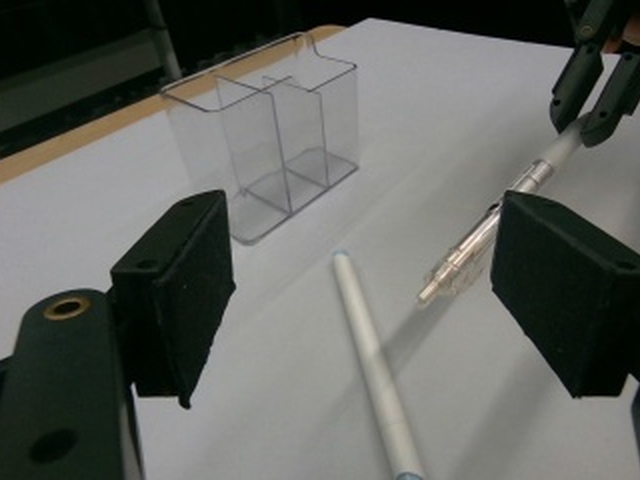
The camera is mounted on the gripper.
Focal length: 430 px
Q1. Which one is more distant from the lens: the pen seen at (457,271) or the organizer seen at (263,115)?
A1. That would be the organizer.

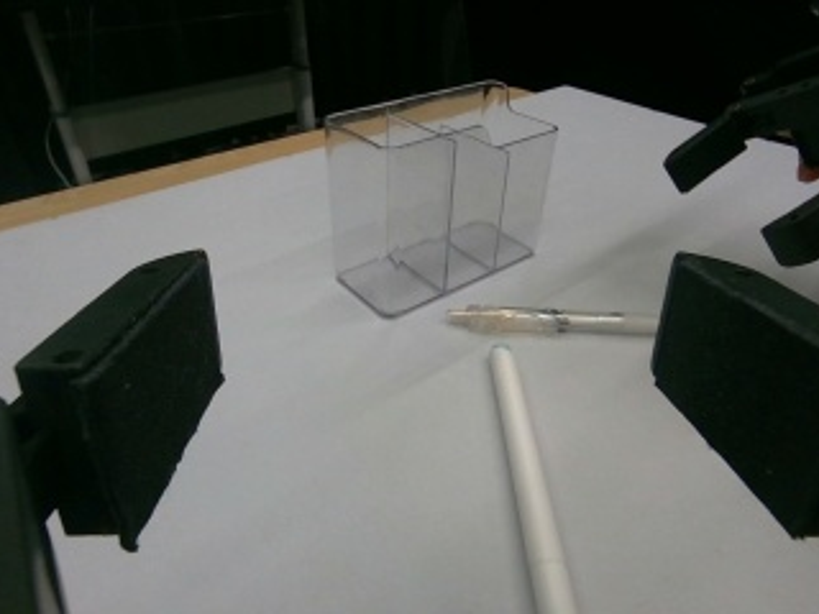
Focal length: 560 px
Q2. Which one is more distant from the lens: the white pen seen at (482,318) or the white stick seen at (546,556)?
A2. That would be the white pen.

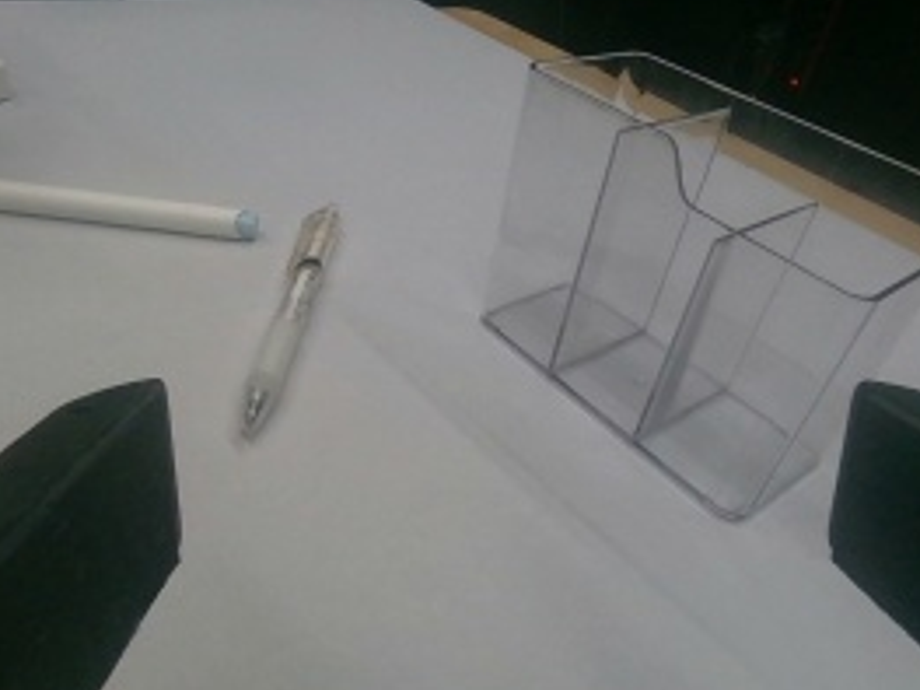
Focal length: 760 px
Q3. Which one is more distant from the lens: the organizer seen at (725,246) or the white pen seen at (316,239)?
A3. That would be the white pen.

